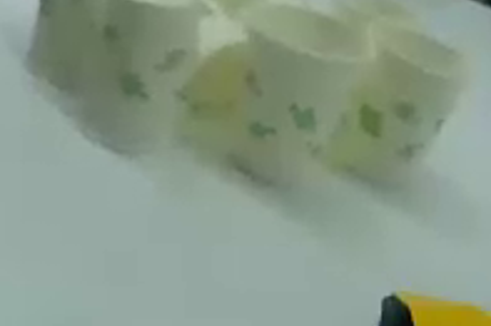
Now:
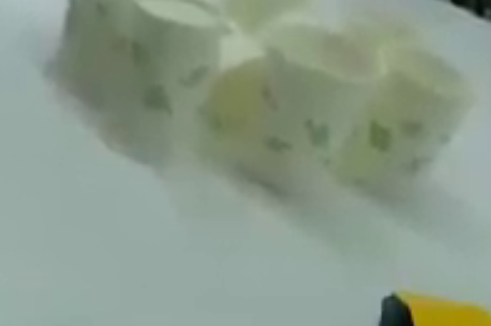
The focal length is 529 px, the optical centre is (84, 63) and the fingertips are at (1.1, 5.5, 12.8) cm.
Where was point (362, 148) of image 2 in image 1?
[353, 133]
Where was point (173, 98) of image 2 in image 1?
[149, 83]
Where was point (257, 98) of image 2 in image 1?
[241, 83]
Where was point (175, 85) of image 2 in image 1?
[151, 70]
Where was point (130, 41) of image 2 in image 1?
[103, 24]
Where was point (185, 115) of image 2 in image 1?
[163, 101]
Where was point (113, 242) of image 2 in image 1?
[87, 237]
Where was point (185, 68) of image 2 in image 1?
[160, 51]
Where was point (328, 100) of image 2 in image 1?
[314, 84]
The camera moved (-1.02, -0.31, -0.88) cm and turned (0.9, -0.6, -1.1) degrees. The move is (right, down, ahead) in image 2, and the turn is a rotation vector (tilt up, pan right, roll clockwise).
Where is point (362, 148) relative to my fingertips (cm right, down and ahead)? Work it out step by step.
In image 1: (353, 133)
Lens distortion: too large to triangulate
Depth by eye ≈ 29.2 cm
Right of the camera ≈ 17.2 cm
Down from the camera ≈ 5.2 cm
Offset = (right, down, depth) - fingertips = (17.2, 5.2, 29.2) - (1.1, 5.5, 12.8) = (16.1, -0.3, 16.4) cm
Between the fingers? no
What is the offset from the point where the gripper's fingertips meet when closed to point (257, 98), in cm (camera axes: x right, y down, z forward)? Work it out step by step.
In image 1: (241, 83)
Lens distortion: too large to triangulate
Depth by eye ≈ 28.4 cm
Right of the camera ≈ 9.7 cm
Down from the camera ≈ 1.9 cm
Offset = (right, down, depth) - fingertips = (9.7, 1.9, 28.4) - (1.1, 5.5, 12.8) = (8.6, -3.6, 15.6) cm
Between the fingers? no
